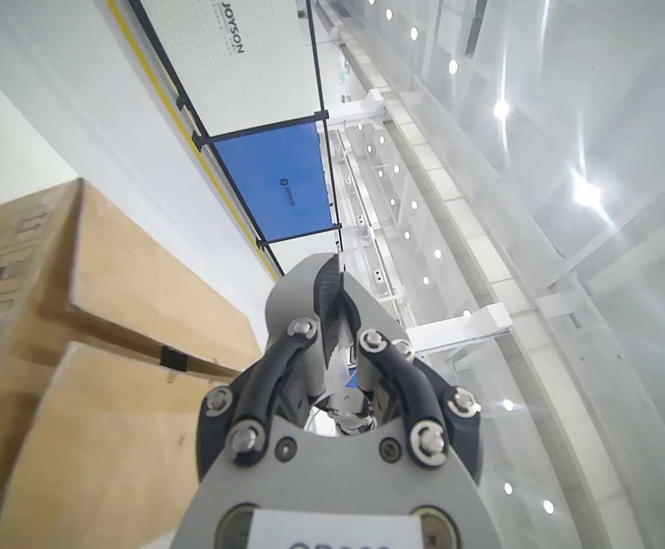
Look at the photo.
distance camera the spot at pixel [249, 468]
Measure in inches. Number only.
2.3
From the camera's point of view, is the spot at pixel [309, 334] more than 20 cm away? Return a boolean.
False
